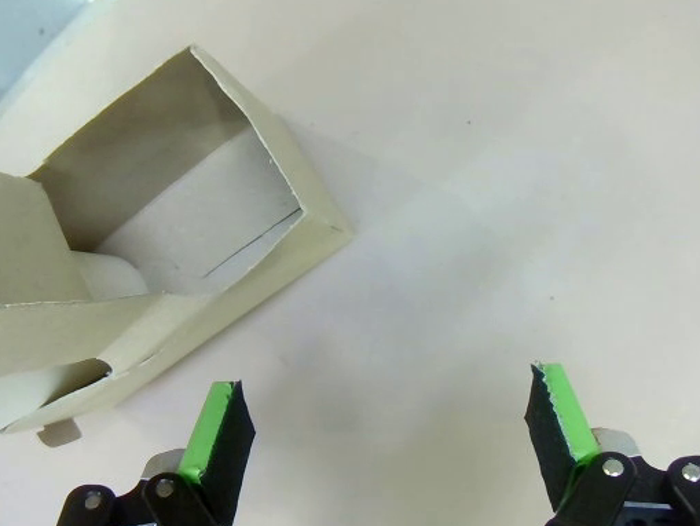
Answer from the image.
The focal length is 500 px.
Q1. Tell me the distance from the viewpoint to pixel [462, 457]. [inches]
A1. The camera is 9.1 in from pixel [462, 457].

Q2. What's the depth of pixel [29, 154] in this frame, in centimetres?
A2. Roughly 29.5 cm from the viewpoint.

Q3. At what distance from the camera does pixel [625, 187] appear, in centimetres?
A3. Its depth is about 22.0 cm.

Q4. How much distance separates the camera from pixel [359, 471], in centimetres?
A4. About 24.0 cm from the camera.

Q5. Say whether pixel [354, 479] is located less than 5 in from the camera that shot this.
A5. No.

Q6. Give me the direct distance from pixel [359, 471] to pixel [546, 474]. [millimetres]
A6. It comes to 147 mm.

